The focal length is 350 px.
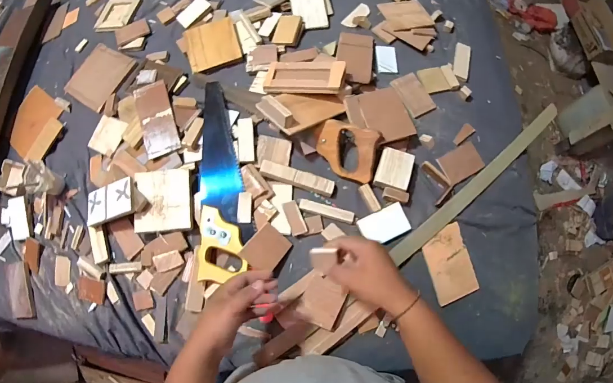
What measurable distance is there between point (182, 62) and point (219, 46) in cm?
9.5

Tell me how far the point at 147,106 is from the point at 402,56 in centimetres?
116.0

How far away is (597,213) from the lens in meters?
1.295

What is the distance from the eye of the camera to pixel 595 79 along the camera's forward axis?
138.8 centimetres

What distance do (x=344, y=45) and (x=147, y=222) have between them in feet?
1.790

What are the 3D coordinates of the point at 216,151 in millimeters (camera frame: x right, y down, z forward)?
(-173, -77, 647)

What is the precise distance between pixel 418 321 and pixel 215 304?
26.3 centimetres

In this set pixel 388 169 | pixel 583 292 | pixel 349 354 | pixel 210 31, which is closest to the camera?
pixel 349 354

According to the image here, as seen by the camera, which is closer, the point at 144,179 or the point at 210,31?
the point at 144,179

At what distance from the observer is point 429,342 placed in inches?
15.65

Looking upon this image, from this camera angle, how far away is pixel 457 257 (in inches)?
24.17

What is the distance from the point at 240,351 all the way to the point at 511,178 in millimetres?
648

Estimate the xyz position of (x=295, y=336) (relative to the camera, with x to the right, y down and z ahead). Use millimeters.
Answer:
(-20, 251, 563)

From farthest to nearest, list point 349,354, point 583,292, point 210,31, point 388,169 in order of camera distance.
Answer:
point 583,292
point 210,31
point 388,169
point 349,354

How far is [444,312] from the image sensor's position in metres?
0.603

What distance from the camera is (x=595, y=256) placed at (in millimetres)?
1268

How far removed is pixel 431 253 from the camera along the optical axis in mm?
617

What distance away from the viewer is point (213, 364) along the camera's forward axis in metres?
0.392

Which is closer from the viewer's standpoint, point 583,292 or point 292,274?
point 292,274

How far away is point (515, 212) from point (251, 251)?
54.0cm

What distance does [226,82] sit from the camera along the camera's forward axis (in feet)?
2.315

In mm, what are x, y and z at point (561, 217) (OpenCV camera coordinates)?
(1265, 124, 1379)

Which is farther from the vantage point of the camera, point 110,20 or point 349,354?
point 110,20
